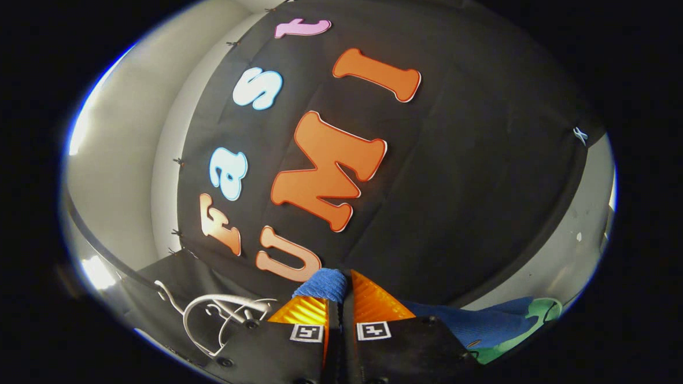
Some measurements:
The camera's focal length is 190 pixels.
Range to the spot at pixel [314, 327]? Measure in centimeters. 6.1 centimeters.
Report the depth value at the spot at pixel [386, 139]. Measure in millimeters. 535 millimeters.
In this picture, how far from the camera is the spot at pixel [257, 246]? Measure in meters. 0.732 meters.
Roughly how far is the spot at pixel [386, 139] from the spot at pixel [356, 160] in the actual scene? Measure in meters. 0.118 meters.
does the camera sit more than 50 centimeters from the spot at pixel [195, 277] Yes.
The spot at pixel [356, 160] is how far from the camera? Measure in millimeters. 565 millimeters.
